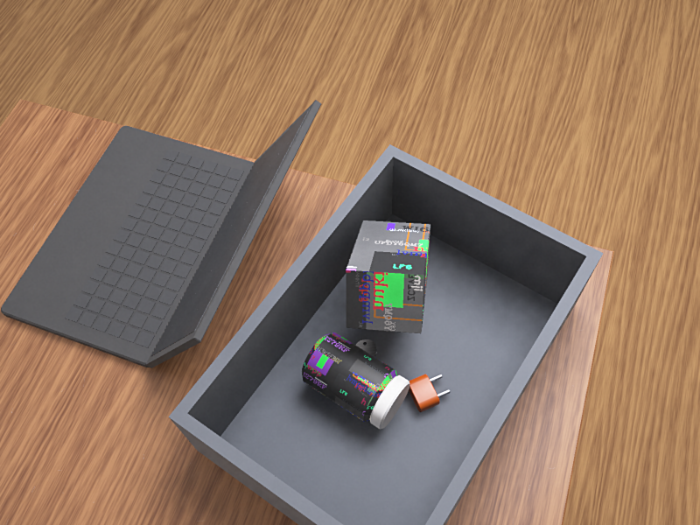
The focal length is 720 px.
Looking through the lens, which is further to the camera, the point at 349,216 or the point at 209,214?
the point at 209,214

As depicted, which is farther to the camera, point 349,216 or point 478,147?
point 478,147

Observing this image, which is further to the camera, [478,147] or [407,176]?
[478,147]

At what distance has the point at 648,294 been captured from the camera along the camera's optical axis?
1661 millimetres

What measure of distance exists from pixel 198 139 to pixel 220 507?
4.430ft

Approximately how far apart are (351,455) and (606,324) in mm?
1044

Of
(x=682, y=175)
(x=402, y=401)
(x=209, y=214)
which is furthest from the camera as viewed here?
(x=682, y=175)

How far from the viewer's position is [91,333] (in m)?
0.833

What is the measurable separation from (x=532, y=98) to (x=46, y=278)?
4.809 feet

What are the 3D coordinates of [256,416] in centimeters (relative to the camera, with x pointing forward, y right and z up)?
(78.7, -10.2, -16.9)

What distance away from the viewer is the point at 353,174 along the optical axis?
1.857 m

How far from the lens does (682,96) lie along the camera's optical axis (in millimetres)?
1943

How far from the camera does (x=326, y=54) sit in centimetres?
206.6

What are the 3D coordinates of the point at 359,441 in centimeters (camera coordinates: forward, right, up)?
(77.0, 1.0, -19.1)

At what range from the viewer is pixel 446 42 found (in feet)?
6.801

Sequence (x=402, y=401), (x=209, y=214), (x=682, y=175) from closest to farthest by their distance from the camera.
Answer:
(x=402, y=401), (x=209, y=214), (x=682, y=175)

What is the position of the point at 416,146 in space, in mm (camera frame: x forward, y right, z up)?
(1893, 176, 305)

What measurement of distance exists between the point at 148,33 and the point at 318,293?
159.6 cm

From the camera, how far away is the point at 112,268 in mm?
874

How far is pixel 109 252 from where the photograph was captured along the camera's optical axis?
0.885 m

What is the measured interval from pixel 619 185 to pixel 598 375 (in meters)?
0.519

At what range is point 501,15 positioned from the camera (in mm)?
2118

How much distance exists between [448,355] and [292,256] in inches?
8.91
